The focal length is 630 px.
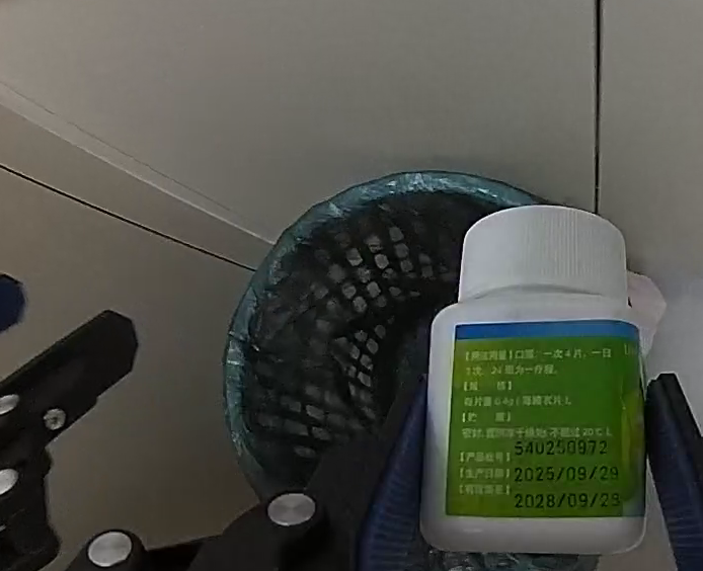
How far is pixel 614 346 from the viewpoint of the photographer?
0.329 feet

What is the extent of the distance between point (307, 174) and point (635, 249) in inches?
12.00

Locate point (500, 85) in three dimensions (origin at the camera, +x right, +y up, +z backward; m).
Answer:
(0.068, 0.095, -0.279)

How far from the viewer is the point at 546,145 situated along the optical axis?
1.119 feet

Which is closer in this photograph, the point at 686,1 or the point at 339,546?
the point at 339,546

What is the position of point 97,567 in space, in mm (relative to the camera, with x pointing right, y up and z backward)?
(-37, -37, -74)

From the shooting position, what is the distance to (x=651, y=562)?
762 mm

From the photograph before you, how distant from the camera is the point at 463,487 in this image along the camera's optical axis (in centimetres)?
10.1

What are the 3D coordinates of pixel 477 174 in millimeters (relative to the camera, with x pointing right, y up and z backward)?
(85, 76, -415)

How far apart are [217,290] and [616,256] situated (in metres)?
0.654

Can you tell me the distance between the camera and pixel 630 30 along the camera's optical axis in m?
0.207

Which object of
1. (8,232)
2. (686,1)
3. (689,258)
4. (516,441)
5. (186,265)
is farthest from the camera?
(186,265)

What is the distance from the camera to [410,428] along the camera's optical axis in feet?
0.344

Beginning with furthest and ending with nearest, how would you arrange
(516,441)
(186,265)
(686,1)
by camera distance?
(186,265) > (686,1) > (516,441)

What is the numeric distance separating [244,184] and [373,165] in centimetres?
15.8

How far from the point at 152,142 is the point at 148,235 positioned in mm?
167

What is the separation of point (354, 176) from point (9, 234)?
0.940ft

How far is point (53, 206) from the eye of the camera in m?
0.486

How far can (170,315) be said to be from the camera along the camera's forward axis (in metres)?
0.660

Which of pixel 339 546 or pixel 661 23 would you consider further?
pixel 661 23

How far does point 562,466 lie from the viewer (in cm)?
9.6

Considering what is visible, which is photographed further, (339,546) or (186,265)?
(186,265)

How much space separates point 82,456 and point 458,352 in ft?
1.771
